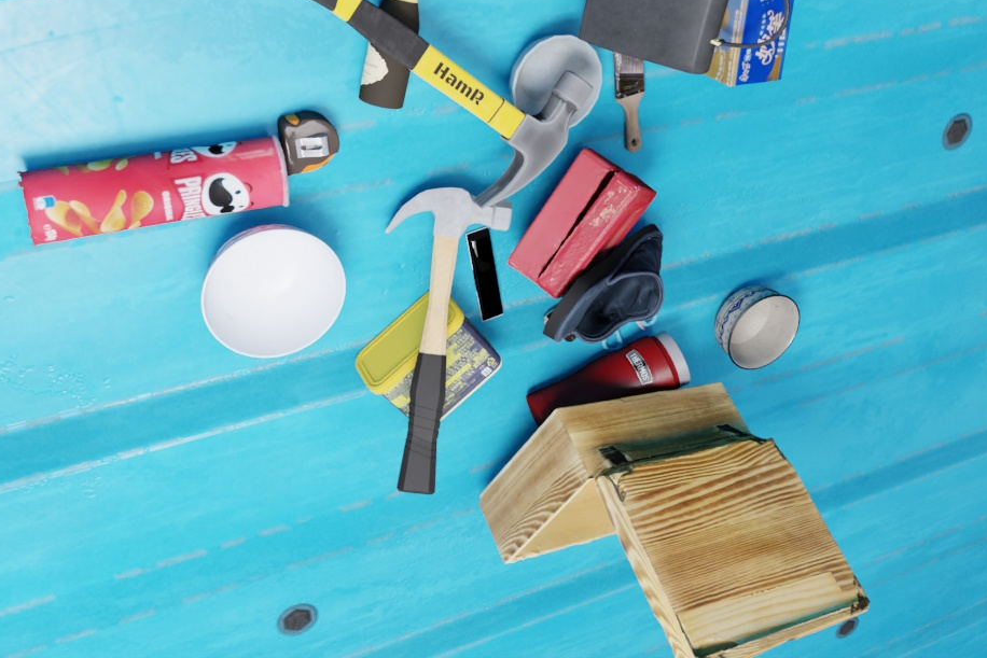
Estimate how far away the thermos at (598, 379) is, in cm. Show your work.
Opposite edges: (526, 398), (684, 356)
Physical size parallel to the image plane ≈ 21.1 cm
Apparent size = √((684 − 526)² + (398 − 356)²) = 163 px
Focal length ≈ 990 px
Distance = focal length × physical size / apparent size = 990 × 21.1 / 163 = 128.2 cm
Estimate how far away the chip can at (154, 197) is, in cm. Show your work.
Opposite edges: (26, 209), (286, 170)
Physical size parallel to the image plane ≈ 24.7 cm
Apparent size = √((286 − 26)² + (209 − 170)²) = 263 px
Distance = focal length × physical size / apparent size = 990 × 24.7 / 263 = 93.0 cm
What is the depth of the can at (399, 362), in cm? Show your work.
Opposite edges: (369, 390), (461, 310)
Physical size parallel to the image plane ≈ 14.1 cm
Apparent size = √((461 − 369)² + (390 − 310)²) = 122 px
Distance = focal length × physical size / apparent size = 990 × 14.1 / 122 = 114.4 cm
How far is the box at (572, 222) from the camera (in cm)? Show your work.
Opposite edges: (622, 169), (539, 285)
Physical size parallel to the image plane ≈ 15.9 cm
Apparent size = √((622 − 539)² + (285 − 169)²) = 143 px
Distance = focal length × physical size / apparent size = 990 × 15.9 / 143 = 110.1 cm
